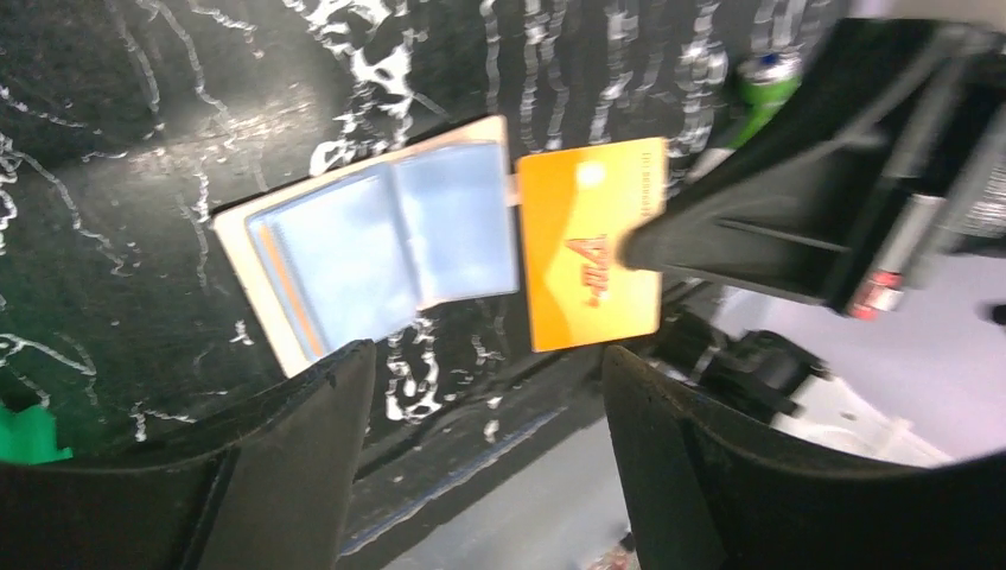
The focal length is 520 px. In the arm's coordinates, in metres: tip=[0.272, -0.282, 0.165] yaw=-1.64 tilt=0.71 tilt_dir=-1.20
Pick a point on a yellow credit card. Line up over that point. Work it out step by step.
Yellow credit card: at (592, 189)
Spot straight below the gripper: (308, 198)
Error right in the picture: about 0.069 m
Error up in the picture: about 0.024 m
Picture right, in the arm's axes = (cos(yaw), sin(yaw)) = (cos(-1.64), sin(-1.64)) = (-0.069, -0.998)
Picture up, in the arm's axes = (-sin(yaw), cos(yaw)) = (0.998, -0.069)
Move = error right * picture right + error up * picture up = 0.069 * (-0.069, -0.998) + 0.024 * (0.998, -0.069) = (0.019, -0.071) m
Target = tip + move = (0.272, -0.282) + (0.019, -0.071) = (0.291, -0.353) m
Distance to move = sqrt(0.019^2 + (-0.071)^2) = 0.073 m
Lined up before moving (within 0.02 m)? 0.073 >= 0.02, so no
